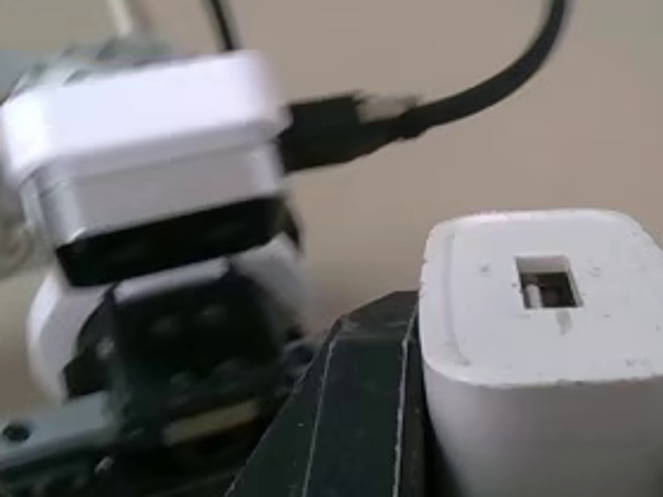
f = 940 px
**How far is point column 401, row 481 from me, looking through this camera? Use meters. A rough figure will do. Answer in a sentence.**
Point column 401, row 481 appears at a camera distance of 0.06 m.

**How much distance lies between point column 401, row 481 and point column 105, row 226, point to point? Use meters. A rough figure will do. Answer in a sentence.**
The estimated distance from point column 105, row 226 to point column 401, row 481 is 0.12 m.

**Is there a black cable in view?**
Yes, at the top.

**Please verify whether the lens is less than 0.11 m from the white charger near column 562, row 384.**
yes

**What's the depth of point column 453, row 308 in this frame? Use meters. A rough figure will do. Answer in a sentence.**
Seen from the camera, point column 453, row 308 lies at a depth of 0.08 m.

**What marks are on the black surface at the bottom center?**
Pale scuffs and scratches along its edges.

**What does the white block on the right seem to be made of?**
Plastic.

